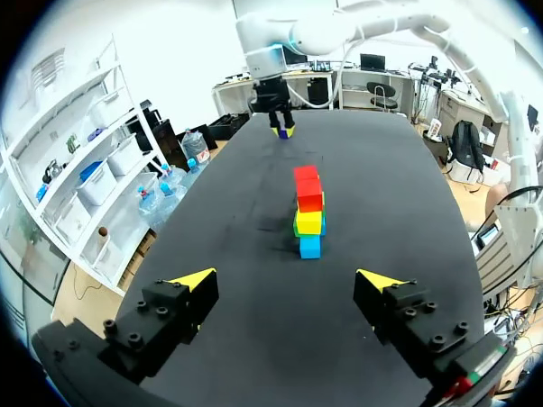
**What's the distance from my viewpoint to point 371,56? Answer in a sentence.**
The distance from the camera to point 371,56 is 5.7 ft.

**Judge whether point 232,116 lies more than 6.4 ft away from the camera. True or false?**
True

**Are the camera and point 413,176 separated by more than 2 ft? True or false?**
False

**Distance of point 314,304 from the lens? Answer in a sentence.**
In camera coordinates, point 314,304 has a depth of 0.8 ft.

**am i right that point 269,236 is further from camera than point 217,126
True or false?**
False

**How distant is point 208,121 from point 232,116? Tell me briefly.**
Straight-line distance, point 232,116 to point 208,121: 1.3 ft.

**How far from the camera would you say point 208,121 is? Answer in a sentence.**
The camera is separated from point 208,121 by 8.7 ft.

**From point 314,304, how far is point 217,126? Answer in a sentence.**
A string stretched from point 314,304 to point 217,126 would measure 8.3 ft.

